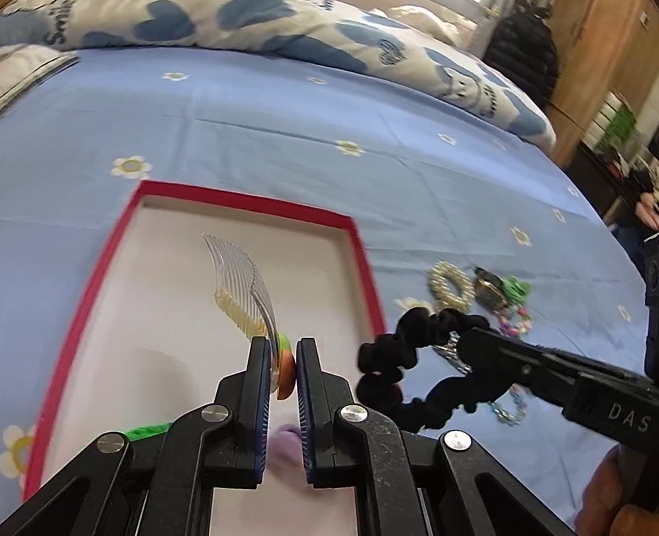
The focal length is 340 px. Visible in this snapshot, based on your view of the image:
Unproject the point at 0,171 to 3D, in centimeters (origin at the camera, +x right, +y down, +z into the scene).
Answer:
(-36.9, -11.2, 23.9)

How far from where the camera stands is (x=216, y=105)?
470mm

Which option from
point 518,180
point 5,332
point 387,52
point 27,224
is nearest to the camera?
point 5,332

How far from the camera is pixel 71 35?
0.461 meters

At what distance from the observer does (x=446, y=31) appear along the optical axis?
1.415 meters

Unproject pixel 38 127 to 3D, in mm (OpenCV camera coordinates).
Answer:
(-389, -195, 307)

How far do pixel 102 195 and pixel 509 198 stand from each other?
0.691m

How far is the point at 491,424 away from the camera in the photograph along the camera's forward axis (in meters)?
0.250

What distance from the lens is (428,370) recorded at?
0.898 ft

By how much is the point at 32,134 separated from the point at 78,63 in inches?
12.92

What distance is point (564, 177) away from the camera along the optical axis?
1000 millimetres

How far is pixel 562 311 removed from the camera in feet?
1.390

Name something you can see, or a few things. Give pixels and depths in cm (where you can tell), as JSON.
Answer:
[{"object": "quilt", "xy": [215, 17], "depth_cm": 61.8}, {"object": "clear comb", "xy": [242, 285]}, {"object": "red-rimmed tray", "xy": [242, 200], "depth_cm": 31.4}]

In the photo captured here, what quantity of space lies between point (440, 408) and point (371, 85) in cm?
82.2

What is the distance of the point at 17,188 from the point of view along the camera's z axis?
23.7cm

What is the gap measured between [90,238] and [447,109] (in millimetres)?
934

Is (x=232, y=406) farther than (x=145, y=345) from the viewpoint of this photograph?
No

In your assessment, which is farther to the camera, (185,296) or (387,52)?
(387,52)
